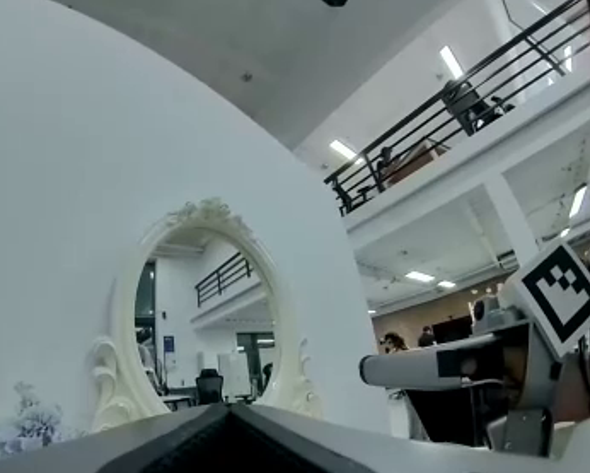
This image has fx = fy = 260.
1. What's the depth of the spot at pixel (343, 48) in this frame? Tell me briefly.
About 12.1 feet.
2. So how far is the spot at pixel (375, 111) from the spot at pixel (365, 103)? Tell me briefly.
Just about 0.8 feet.
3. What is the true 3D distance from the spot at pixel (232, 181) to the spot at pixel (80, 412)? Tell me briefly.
Approximately 3.1 feet.
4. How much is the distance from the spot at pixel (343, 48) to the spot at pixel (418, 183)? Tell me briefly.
Straight line: 7.8 feet.
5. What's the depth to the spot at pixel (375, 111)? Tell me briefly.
Estimated at 14.8 feet.
